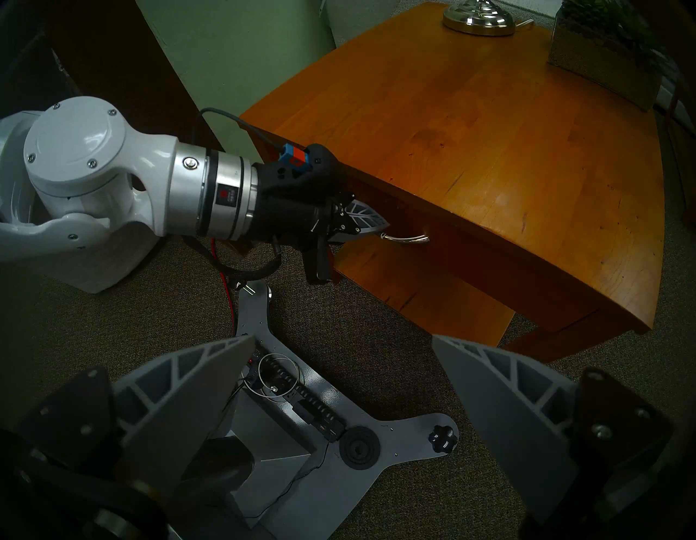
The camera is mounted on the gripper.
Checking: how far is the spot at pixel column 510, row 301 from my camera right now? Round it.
~29 centimetres
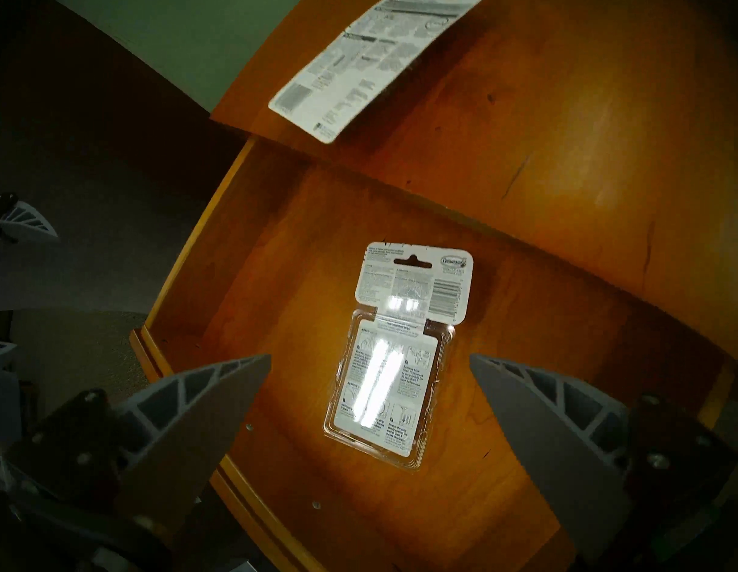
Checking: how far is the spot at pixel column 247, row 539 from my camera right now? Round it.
~36 centimetres
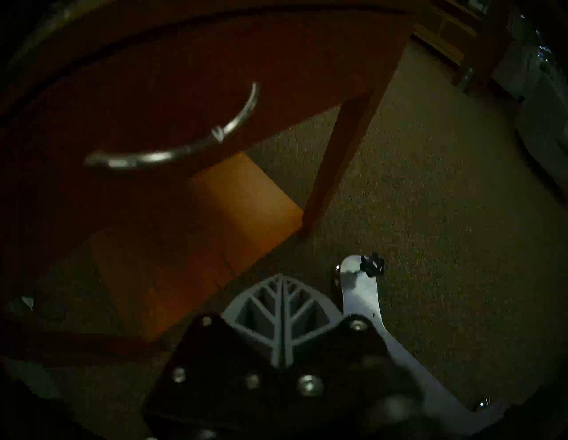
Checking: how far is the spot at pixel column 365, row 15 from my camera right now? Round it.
~14 centimetres
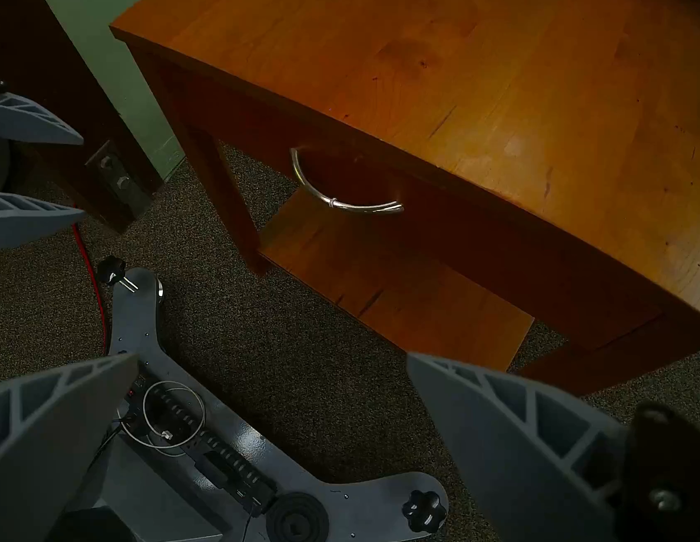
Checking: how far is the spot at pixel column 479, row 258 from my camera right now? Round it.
~32 centimetres
